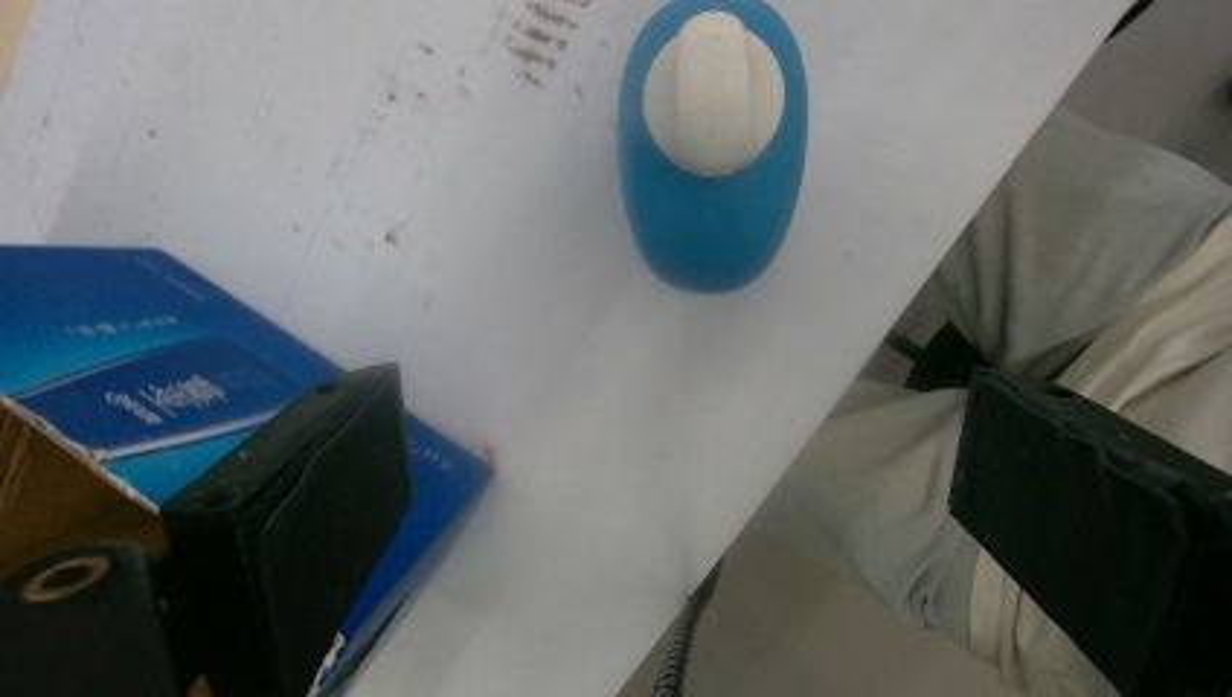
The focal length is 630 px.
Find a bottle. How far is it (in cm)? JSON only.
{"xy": [713, 161], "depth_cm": 14.9}
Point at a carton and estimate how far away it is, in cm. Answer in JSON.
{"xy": [158, 381], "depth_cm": 27.3}
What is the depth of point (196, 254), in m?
0.373
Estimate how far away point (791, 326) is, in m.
0.338
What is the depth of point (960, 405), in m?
0.494
